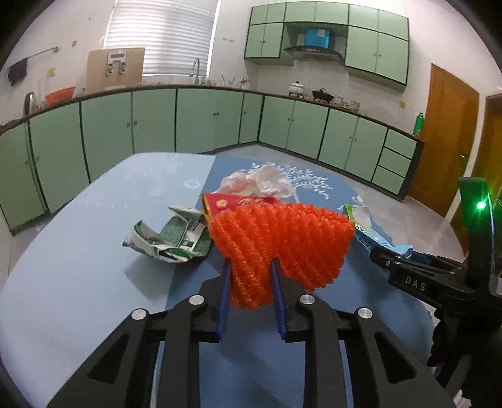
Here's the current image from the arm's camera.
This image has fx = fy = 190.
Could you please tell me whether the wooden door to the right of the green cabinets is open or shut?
The wooden door is shut.

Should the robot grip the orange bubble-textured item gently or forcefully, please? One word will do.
Gently

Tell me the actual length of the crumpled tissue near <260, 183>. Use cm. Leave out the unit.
8.0

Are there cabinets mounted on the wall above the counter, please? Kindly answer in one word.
Yes

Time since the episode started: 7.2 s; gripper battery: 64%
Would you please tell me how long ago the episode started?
7.2 s ago

